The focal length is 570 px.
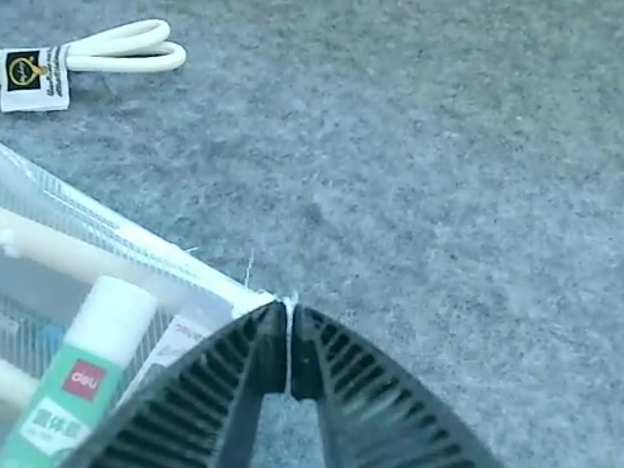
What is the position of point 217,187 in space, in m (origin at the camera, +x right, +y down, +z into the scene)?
(-0.036, -0.018, 0.217)

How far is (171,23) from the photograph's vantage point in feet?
0.853

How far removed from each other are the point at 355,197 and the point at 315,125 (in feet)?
0.126

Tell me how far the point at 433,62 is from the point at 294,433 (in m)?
0.172

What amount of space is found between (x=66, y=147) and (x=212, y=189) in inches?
2.32

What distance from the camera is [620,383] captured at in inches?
7.43

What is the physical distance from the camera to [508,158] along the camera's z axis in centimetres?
23.2

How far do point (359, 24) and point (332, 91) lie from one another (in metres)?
0.046

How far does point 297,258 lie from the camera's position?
0.204 m

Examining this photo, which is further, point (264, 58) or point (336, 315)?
point (264, 58)

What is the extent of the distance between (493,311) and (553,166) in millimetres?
73

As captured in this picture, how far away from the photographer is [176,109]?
0.234 metres

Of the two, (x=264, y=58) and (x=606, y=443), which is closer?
(x=606, y=443)

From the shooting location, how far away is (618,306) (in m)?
0.202

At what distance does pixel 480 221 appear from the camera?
0.216 metres

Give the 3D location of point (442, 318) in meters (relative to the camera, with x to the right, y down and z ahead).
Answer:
(0.045, 0.029, 0.197)

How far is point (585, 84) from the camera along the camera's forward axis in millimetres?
256

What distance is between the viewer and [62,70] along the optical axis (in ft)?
0.773

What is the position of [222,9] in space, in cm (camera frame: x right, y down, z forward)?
(-4.2, -10.6, 26.6)

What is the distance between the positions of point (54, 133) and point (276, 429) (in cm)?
14.0

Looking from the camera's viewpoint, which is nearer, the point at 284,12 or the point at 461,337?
the point at 461,337
